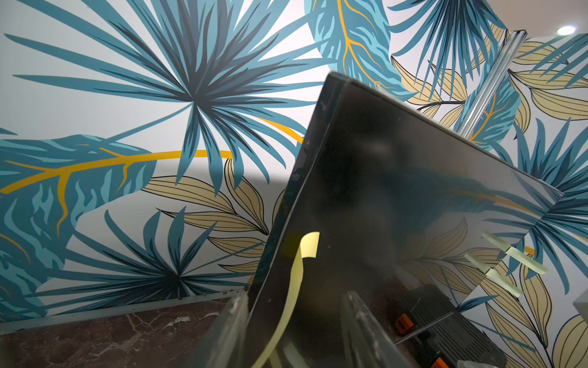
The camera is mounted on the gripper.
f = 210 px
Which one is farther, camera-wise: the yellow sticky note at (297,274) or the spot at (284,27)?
the spot at (284,27)

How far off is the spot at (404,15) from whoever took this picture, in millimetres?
approximately 509 mm

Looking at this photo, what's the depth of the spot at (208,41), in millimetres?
approximately 361 mm

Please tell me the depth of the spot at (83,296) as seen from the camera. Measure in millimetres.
approximately 441 mm

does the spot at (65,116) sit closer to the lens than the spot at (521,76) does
yes

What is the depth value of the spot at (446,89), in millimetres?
approximately 681 mm

